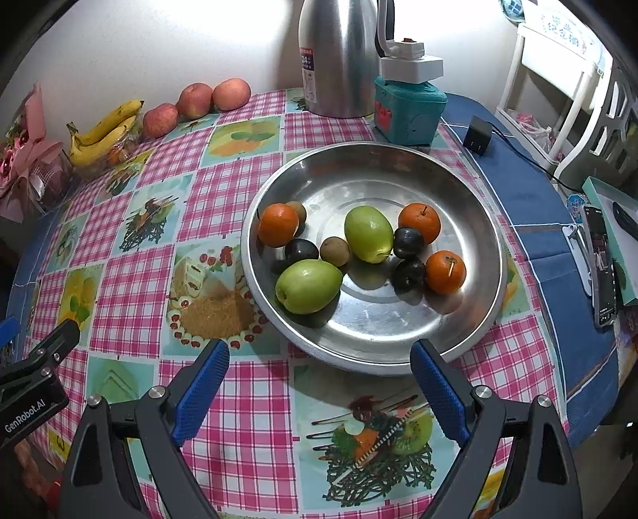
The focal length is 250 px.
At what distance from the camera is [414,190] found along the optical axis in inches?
9.46

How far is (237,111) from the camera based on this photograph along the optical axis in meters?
0.363

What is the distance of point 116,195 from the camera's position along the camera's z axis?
288mm

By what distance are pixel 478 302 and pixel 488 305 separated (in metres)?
0.015

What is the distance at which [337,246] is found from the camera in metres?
0.191

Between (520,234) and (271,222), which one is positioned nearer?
(271,222)

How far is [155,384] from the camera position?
166mm

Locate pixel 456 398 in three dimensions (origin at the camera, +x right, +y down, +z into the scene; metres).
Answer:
(0.045, 0.041, 0.063)

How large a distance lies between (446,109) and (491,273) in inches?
14.96

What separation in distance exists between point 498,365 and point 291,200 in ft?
0.802

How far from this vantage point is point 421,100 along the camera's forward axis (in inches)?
8.34

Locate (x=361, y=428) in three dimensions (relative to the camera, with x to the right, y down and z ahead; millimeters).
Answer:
(30, 106, 144)

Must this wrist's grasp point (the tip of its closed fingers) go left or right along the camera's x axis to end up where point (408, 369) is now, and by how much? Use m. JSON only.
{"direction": "right", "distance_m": 0.056}

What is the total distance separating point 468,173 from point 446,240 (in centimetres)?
13.3

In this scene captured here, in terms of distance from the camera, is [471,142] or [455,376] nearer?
[455,376]

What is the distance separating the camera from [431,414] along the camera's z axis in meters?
0.142

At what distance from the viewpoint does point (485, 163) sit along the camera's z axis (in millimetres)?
269

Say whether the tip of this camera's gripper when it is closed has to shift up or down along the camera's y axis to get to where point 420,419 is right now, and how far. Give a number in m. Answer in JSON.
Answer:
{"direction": "down", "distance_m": 0.066}

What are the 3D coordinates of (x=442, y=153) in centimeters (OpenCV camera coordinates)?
(17.1, -16.7, 27.7)

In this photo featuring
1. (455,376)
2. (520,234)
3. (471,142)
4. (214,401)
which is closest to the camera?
(455,376)

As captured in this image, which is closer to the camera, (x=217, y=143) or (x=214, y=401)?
(x=214, y=401)

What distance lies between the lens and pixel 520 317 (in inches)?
6.82

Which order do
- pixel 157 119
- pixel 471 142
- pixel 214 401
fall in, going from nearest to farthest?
1. pixel 214 401
2. pixel 471 142
3. pixel 157 119

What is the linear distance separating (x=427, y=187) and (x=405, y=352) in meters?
0.176

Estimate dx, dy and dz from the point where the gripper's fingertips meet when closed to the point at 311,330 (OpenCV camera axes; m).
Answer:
(-0.006, 0.003, 0.041)

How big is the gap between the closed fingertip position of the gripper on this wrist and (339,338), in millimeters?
49

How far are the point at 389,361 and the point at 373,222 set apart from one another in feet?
0.334
